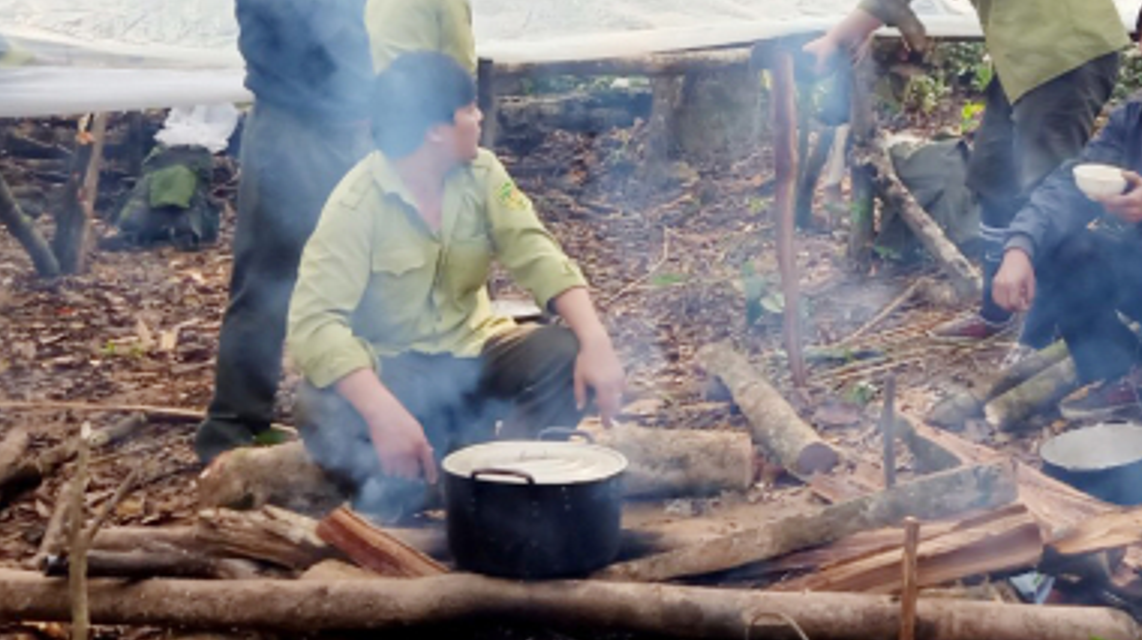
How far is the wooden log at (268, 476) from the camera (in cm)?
352.3
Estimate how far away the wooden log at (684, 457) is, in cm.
346.9
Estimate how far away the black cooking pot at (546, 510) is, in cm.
268.0
